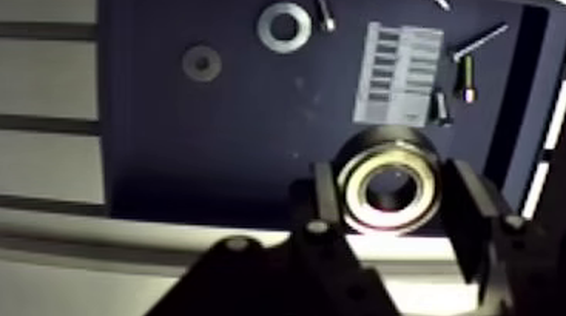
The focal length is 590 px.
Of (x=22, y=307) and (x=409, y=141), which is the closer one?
(x=409, y=141)

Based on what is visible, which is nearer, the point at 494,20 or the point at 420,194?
the point at 420,194

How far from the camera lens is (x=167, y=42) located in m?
0.261

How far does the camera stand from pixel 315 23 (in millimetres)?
261

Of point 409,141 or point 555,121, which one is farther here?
point 555,121

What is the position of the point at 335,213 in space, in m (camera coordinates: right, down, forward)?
(0.013, 0.014, 0.145)

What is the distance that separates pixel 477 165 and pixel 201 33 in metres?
0.157

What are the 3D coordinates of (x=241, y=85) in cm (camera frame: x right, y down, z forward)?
(-1.9, -3.4, 27.3)

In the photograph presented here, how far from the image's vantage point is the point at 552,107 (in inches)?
10.27

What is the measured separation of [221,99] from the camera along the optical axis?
0.276 meters

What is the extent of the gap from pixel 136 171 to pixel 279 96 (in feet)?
0.264

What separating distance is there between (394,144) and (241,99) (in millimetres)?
118

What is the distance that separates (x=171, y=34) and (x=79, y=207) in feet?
0.380

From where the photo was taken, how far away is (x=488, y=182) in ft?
0.511

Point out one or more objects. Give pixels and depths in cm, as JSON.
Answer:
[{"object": "striped label", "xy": [400, 73], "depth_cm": 27.3}, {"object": "dark tray", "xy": [178, 154], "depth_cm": 28.9}, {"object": "smaller washer", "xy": [202, 63], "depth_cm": 26.7}, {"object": "shiny bearing", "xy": [395, 187], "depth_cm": 18.5}]

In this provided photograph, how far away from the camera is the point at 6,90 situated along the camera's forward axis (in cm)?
27.5

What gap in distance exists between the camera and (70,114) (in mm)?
282

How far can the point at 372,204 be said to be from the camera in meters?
0.179
